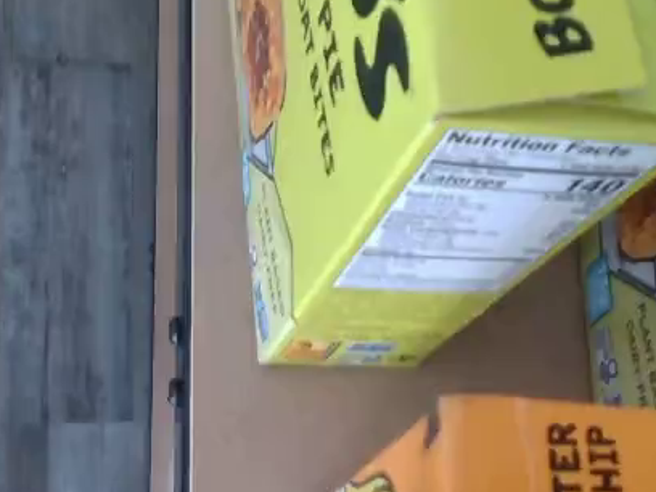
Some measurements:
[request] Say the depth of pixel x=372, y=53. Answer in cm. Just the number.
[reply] 18.0
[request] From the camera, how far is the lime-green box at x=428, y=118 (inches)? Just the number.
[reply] 6.1
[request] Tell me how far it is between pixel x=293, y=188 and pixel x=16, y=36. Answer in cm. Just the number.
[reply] 97.3
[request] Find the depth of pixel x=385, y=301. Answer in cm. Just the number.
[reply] 23.3
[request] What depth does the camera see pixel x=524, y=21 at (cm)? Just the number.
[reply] 15.8
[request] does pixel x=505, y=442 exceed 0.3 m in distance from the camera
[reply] Nope.
